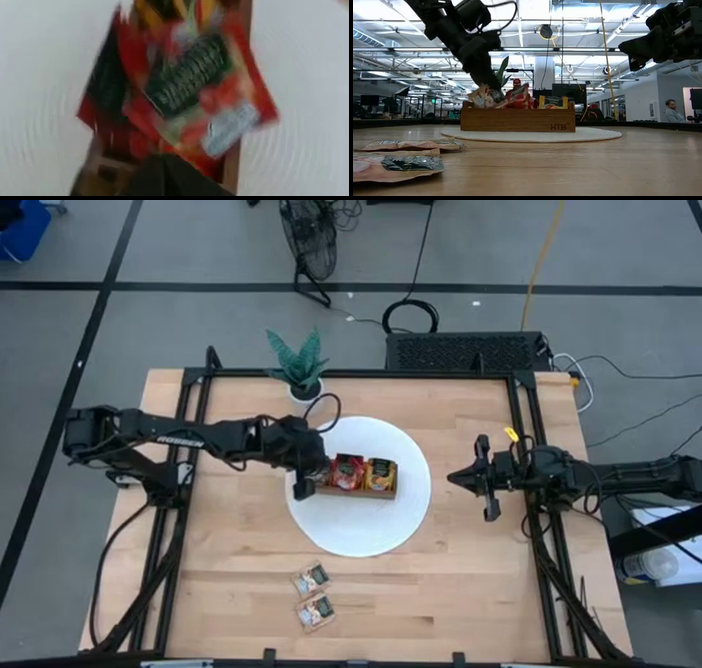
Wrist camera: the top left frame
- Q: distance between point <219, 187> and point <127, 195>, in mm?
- 23 mm
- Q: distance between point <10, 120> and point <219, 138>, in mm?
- 153 mm
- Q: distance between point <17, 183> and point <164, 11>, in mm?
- 143 mm
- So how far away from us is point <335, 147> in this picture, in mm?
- 233 mm
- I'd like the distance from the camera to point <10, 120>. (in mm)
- 203 mm
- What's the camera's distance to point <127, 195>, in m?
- 0.071 m
